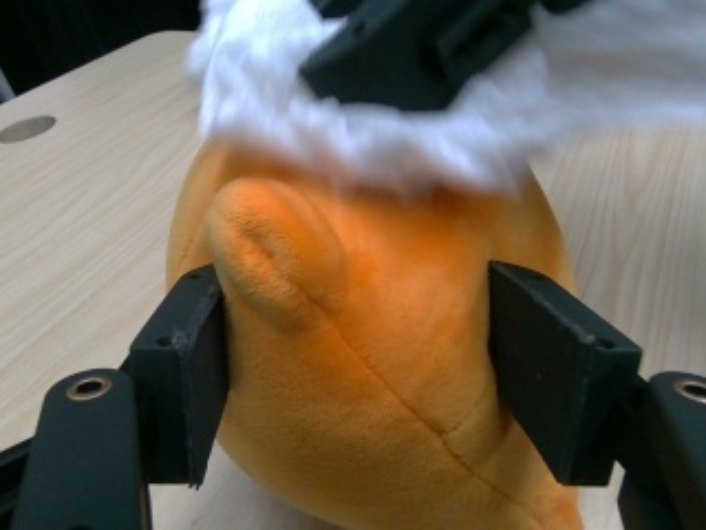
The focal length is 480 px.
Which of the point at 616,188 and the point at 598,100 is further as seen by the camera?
the point at 616,188

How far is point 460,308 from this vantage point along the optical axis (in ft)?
0.286

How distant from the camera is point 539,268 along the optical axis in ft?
0.344

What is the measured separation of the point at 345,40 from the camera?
0.261ft

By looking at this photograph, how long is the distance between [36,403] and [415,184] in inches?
7.32

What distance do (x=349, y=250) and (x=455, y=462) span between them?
0.136 ft

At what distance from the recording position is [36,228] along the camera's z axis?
0.904 ft

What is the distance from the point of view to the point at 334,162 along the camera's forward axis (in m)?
0.075

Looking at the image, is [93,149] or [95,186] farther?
[93,149]

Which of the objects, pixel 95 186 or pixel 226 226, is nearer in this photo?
pixel 226 226

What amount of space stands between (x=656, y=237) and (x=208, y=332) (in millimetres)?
227

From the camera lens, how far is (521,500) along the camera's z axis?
0.091 m

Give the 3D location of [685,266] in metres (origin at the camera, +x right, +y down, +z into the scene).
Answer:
(0.143, 0.000, 0.217)

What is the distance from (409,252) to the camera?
83 millimetres

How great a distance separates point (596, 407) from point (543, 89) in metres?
0.056

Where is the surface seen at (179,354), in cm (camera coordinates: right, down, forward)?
(-2.4, 1.2, 6.5)

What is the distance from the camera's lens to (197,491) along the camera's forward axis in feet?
0.509

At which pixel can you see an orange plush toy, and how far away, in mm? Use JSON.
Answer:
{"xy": [369, 365], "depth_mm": 80}
